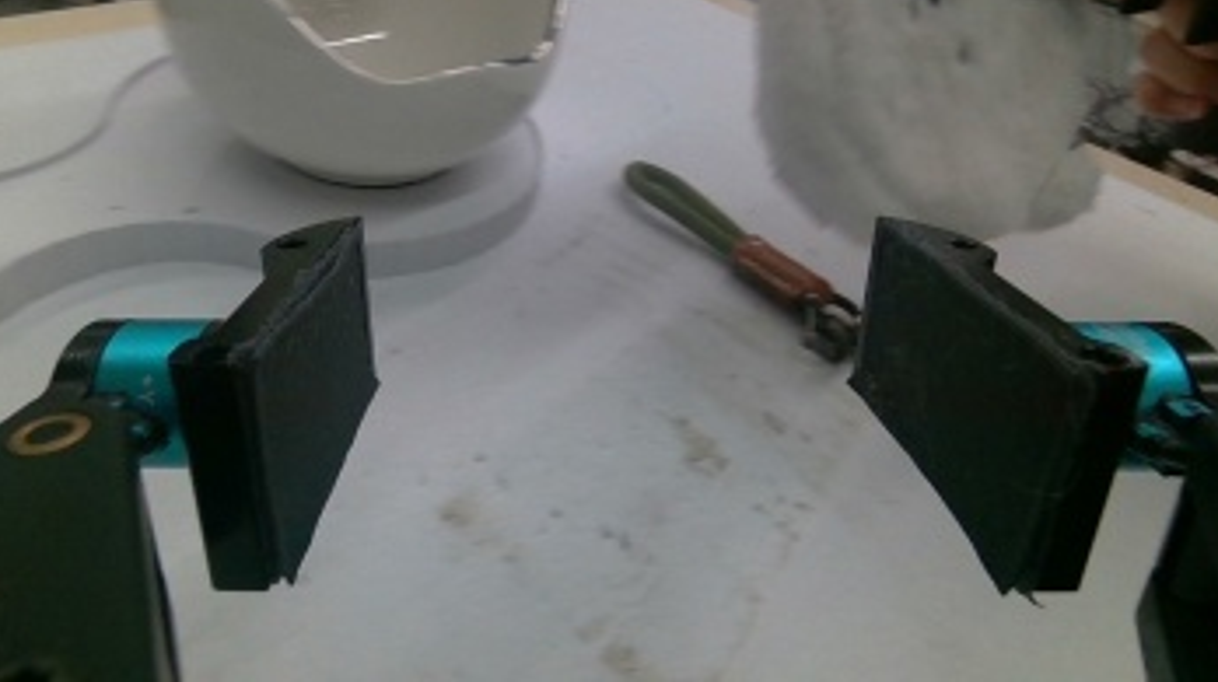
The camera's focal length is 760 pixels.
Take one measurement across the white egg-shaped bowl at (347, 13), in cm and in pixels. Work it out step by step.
True span: about 12.9 cm
Edges: (162, 13), (565, 13)
Span in pixels = 565 - 162 = 403 px
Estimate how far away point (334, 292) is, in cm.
9.2
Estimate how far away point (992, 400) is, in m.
0.082
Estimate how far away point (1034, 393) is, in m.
0.075
